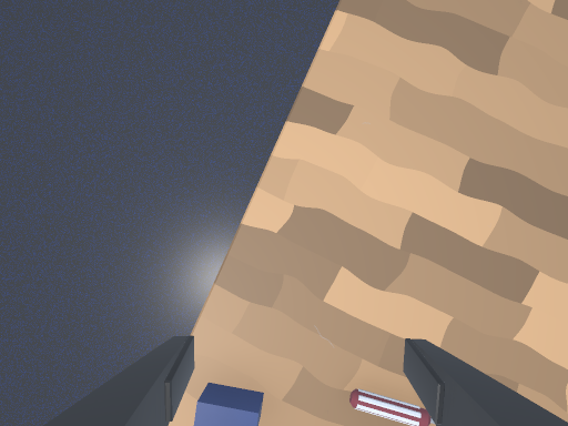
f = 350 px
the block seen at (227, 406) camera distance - 296 mm
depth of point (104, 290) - 1026 mm
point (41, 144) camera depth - 1033 mm
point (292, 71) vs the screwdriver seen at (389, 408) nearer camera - the screwdriver seen at (389, 408)
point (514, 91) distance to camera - 304 mm
